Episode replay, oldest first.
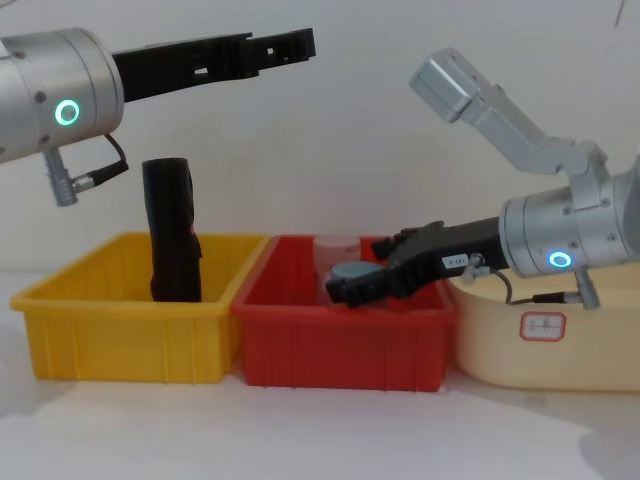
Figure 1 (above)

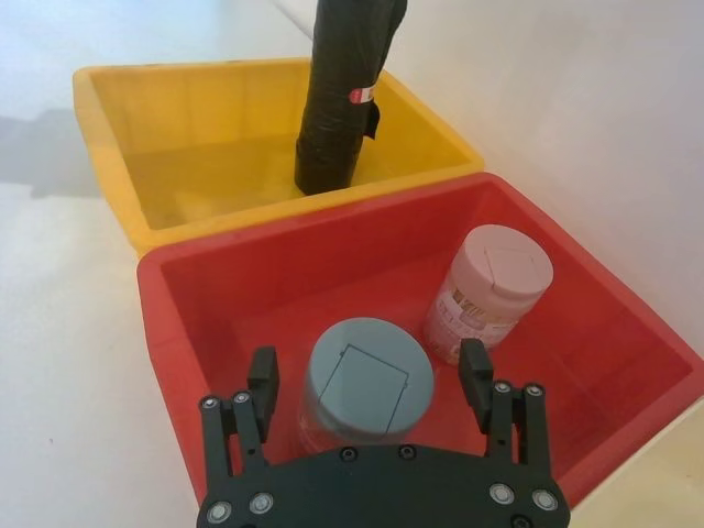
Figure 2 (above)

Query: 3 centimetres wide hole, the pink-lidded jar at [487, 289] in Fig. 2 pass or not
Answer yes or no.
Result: no
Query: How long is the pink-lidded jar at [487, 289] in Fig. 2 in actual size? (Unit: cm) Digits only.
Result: 8.5
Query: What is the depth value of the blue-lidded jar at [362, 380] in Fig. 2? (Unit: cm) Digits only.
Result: 16.1
